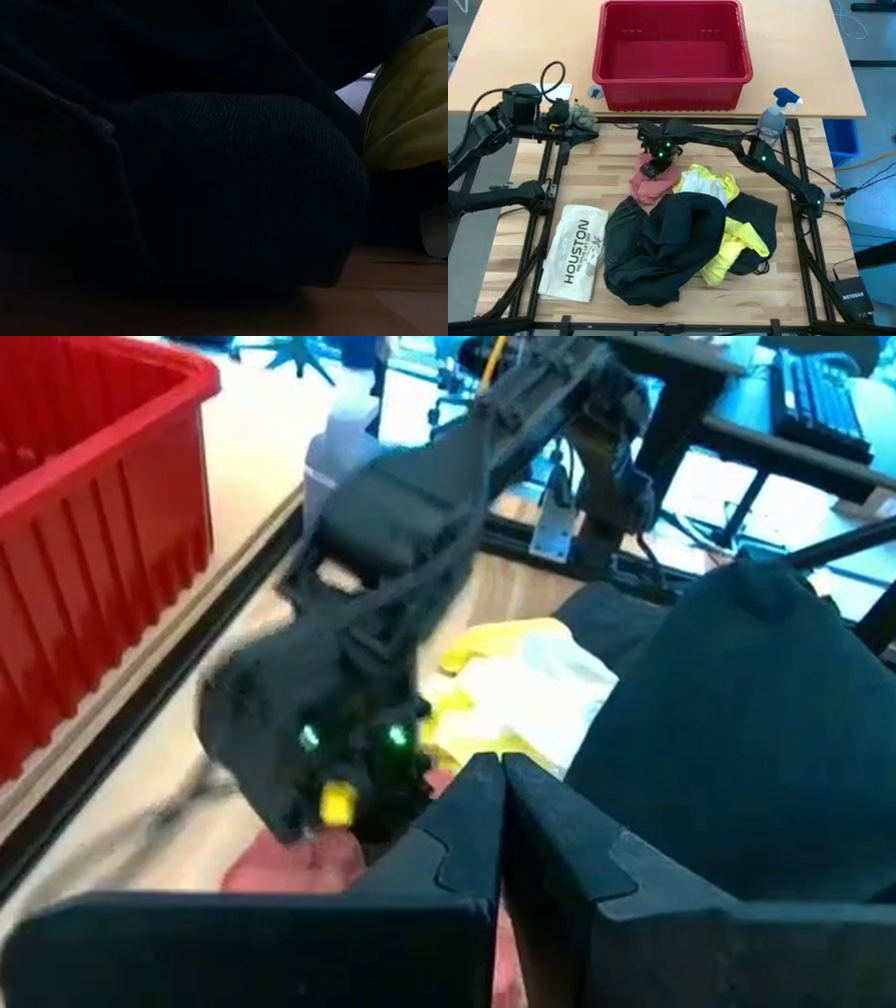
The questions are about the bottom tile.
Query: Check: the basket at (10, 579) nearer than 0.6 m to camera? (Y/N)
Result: Y
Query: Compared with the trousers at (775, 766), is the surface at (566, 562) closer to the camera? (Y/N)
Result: N
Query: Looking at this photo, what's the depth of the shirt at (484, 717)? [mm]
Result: about 467 mm
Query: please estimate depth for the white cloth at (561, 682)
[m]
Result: about 0.474 m
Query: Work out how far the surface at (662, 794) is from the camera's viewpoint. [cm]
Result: about 37.8 cm
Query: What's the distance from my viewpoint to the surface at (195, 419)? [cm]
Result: about 52.5 cm
